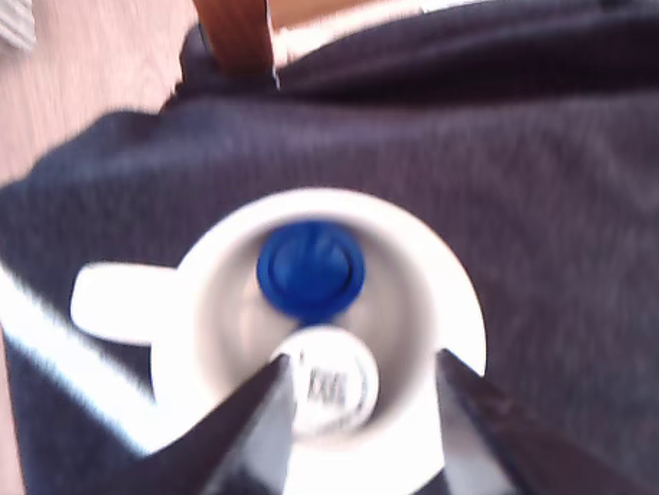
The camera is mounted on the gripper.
In camera coordinates, the blue coffee cup at (447, 308) has a depth of 17.9 centimetres.
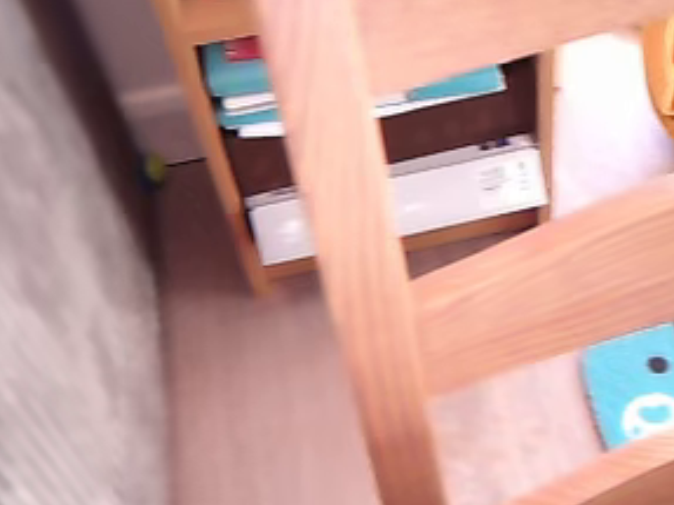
In camera coordinates, the spot at pixel (510, 278) has a depth of 43.4 centimetres.
